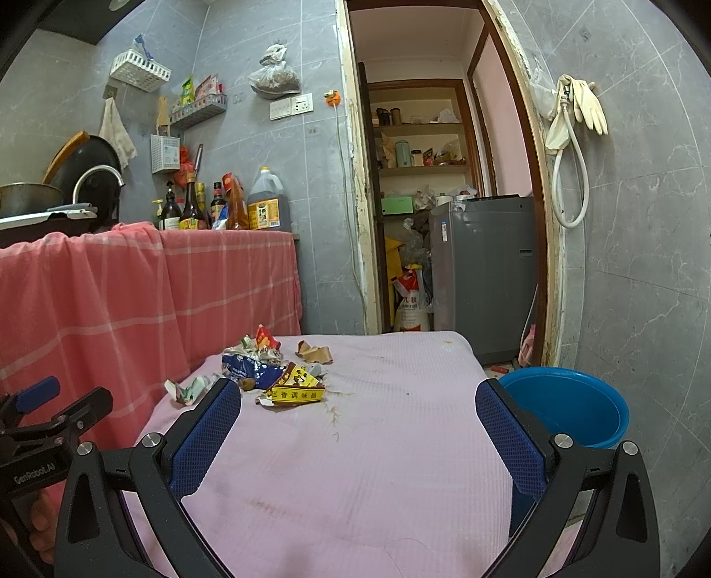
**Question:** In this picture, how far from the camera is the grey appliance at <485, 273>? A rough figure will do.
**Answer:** The camera is 48 in from the grey appliance at <485, 273>.

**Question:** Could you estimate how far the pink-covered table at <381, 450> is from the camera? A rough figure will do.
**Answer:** 9 in from the camera.

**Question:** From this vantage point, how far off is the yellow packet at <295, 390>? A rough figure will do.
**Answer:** Somewhere near 11 in.

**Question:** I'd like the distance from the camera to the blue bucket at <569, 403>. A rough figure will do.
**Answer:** I'd estimate 16 in.

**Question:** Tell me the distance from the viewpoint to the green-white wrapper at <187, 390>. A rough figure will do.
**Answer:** About 12 in from the camera.

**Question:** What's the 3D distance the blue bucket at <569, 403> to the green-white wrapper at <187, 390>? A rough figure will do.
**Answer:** Close to 27 in.

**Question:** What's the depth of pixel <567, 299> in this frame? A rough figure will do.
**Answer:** Approximately 32 in.

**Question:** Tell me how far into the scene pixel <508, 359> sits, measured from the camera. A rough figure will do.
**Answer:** Pixel <508, 359> sits about 50 in away.

